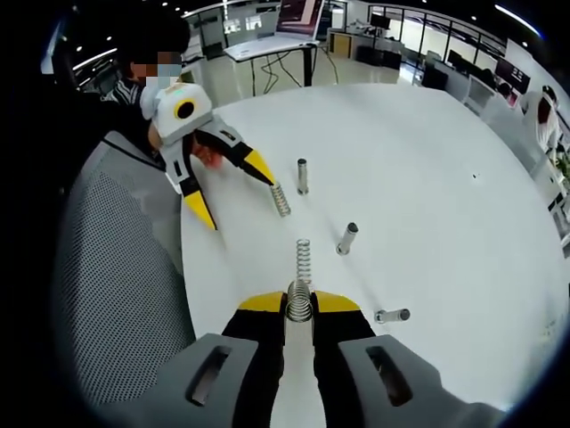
Does the surface at (x=333, y=205) sit beyond the 200 mm mark from the camera?
yes
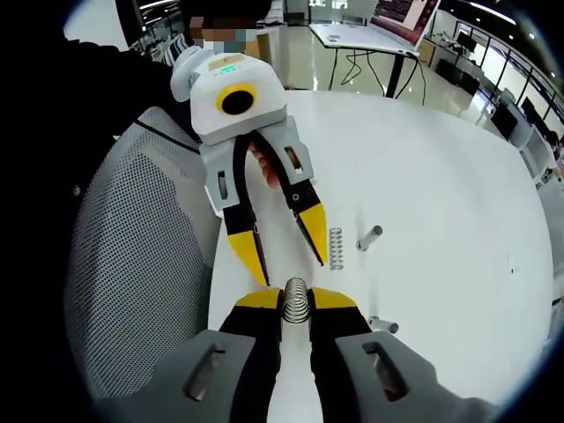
Does the surface at (x=202, y=96) sit beyond the 60 mm mark from the camera?
yes
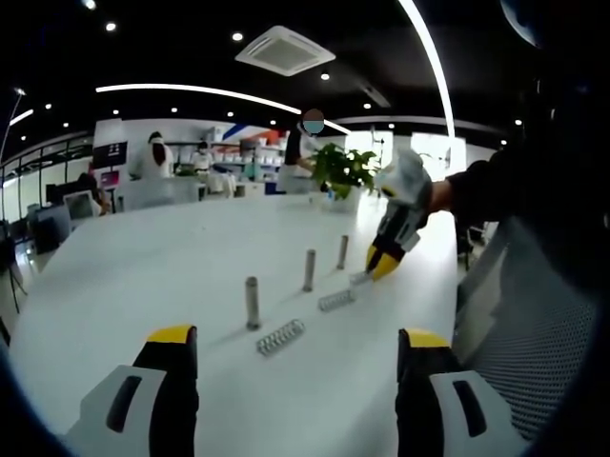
Does the surface at (x=363, y=335) sit beyond the 300 mm mark from the camera?
no
